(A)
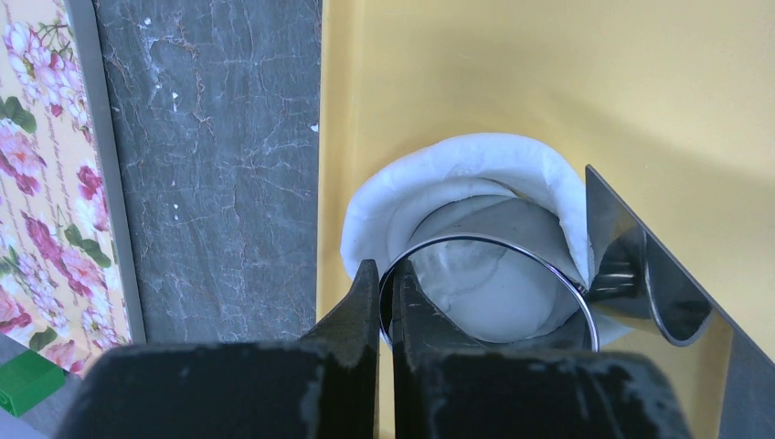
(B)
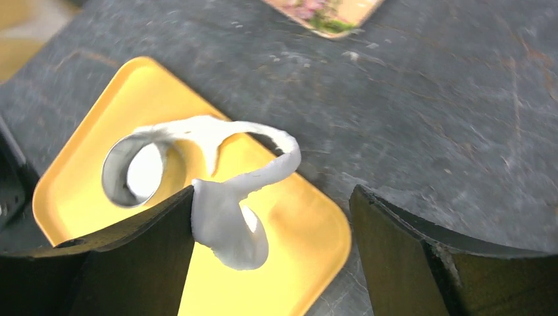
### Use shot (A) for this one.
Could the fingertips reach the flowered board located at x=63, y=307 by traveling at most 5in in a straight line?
no

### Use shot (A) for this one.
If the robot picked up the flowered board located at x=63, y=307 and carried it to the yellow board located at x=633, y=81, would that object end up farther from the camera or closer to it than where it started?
closer

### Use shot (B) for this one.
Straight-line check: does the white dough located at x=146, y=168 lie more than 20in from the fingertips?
no

